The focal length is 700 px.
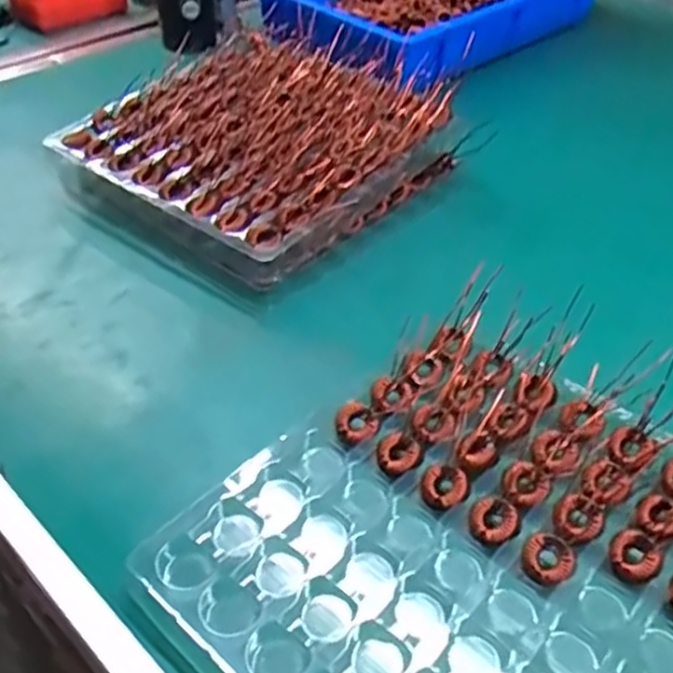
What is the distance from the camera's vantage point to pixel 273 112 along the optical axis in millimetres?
665

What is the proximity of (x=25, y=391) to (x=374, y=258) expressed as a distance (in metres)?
0.289

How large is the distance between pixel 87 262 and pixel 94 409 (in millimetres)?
174

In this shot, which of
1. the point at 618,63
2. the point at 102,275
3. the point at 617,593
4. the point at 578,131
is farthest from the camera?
the point at 618,63

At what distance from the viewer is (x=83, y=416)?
0.457m

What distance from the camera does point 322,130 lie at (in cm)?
63.9

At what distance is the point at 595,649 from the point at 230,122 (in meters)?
0.521

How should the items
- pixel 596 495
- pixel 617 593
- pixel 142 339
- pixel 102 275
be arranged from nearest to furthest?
pixel 617 593 → pixel 596 495 → pixel 142 339 → pixel 102 275

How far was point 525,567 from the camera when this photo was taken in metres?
0.376

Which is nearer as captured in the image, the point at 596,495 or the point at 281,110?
the point at 596,495

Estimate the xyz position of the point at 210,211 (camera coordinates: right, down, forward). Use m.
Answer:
(-0.103, -0.102, 0.571)

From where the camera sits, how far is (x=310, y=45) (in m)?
0.737

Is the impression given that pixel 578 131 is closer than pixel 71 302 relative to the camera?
No

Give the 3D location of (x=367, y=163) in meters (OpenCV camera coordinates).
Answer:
(0.027, -0.149, 0.605)

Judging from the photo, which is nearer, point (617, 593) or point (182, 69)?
point (617, 593)

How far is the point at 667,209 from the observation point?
1.977 feet

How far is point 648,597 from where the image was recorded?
367mm

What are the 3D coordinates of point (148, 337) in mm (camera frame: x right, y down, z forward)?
(-140, 1, 526)

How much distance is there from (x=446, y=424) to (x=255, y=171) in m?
0.288

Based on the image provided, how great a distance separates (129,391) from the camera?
48.1 cm

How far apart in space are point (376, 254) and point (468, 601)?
0.314 m

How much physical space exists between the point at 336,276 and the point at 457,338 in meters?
0.125

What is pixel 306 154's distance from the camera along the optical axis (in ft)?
2.016
